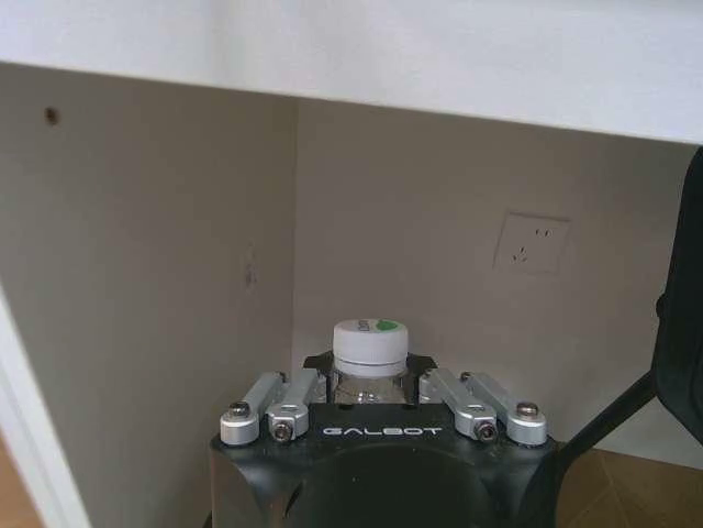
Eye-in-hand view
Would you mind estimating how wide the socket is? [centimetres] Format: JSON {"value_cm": 8.6}
